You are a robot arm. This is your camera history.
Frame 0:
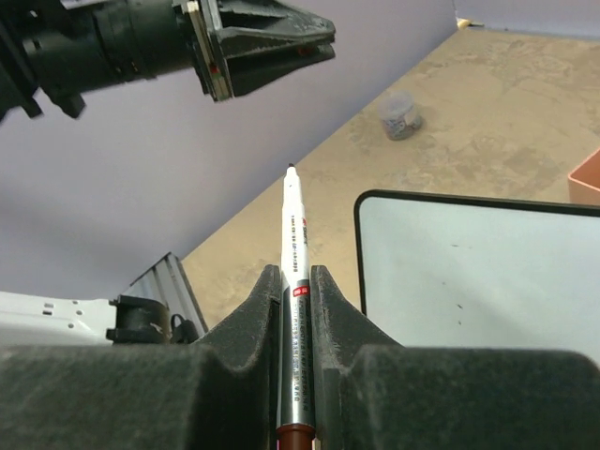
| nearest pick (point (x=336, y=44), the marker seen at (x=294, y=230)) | marker seen at (x=294, y=230) |
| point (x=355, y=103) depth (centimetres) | 80.0 |
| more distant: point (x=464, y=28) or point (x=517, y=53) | point (x=464, y=28) |
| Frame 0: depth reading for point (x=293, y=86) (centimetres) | 73.1 |
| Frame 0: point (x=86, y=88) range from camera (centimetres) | 29.4 |
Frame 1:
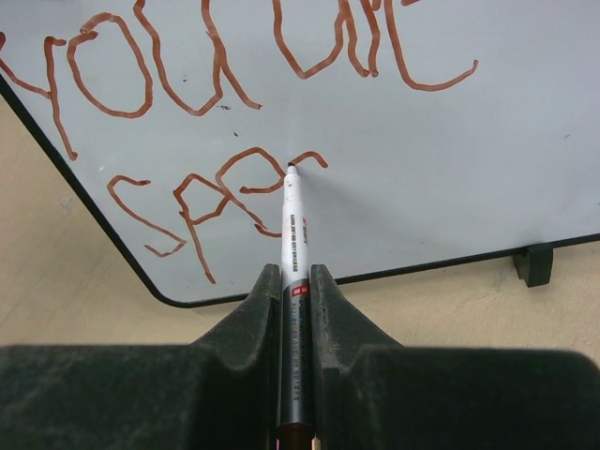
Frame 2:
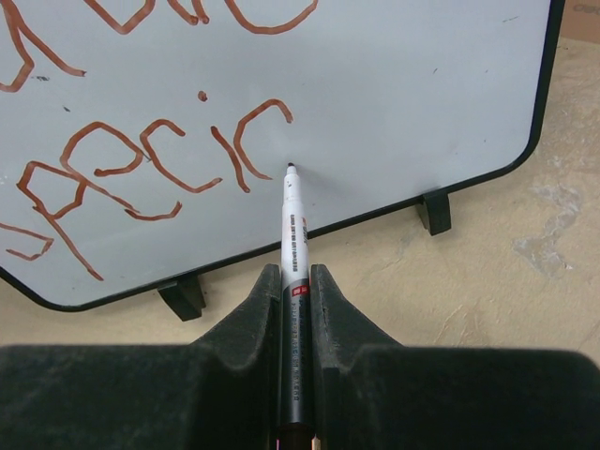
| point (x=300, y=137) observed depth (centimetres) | 18.7 |
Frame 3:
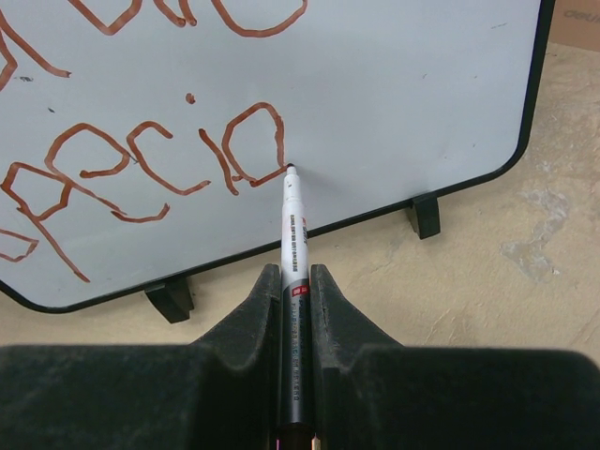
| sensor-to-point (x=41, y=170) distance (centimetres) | 17.9 |
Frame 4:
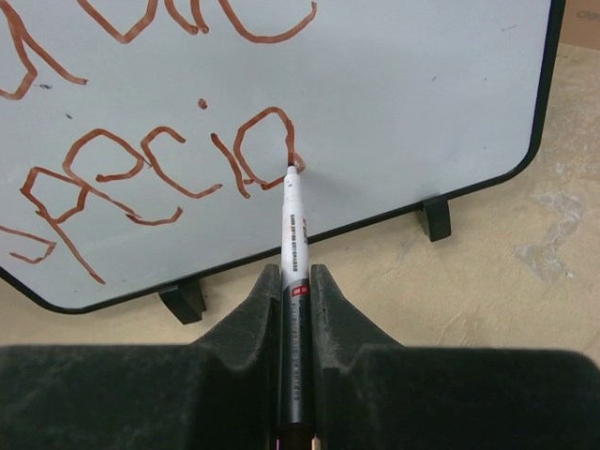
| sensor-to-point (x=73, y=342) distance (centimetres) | 26.8 |
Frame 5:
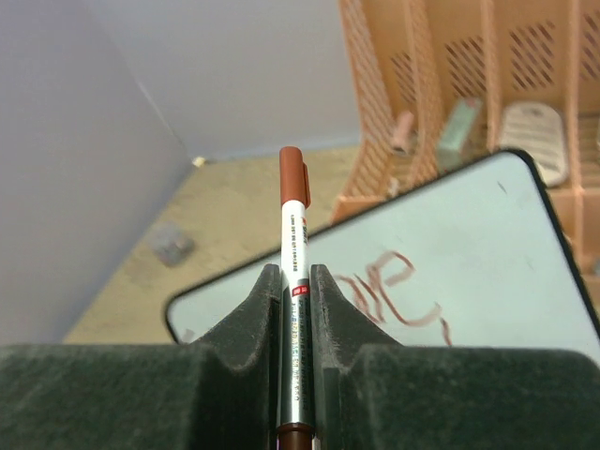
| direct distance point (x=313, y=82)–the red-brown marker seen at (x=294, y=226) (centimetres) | 58.3 |
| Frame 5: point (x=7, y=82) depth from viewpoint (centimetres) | 62.3 |
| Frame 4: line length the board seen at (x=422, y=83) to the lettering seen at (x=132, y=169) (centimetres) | 13.7 |
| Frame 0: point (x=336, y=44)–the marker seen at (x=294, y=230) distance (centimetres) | 66.7 |
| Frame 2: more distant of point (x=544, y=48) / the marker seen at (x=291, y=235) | point (x=544, y=48) |
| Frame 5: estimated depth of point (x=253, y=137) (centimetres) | 82.9 |
